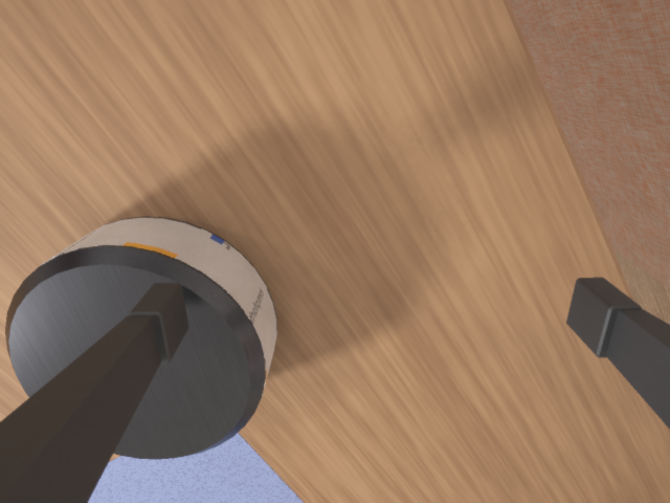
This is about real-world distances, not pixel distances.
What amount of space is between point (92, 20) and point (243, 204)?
0.071 meters

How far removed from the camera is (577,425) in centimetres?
18.9

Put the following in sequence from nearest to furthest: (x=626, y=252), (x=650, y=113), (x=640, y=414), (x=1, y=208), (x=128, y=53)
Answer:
1. (x=128, y=53)
2. (x=1, y=208)
3. (x=640, y=414)
4. (x=650, y=113)
5. (x=626, y=252)

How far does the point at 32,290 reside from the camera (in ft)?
0.420

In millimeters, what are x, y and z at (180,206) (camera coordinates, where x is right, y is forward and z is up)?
(-55, 153, 16)

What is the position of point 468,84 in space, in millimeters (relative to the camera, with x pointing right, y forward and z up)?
(42, 135, 52)

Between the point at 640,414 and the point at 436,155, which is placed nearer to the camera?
the point at 436,155

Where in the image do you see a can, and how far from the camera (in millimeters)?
[106,292], 128 millimeters

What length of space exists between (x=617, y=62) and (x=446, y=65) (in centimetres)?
53.1

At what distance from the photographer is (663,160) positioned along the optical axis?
0.549 meters

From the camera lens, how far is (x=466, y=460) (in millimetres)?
199

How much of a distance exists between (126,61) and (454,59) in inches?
4.01

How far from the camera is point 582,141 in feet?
2.461

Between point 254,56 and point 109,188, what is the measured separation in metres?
0.069

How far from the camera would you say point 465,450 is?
0.643 ft

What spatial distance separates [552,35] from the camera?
64.6 centimetres

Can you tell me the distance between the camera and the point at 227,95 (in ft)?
0.453

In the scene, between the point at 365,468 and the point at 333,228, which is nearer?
the point at 333,228
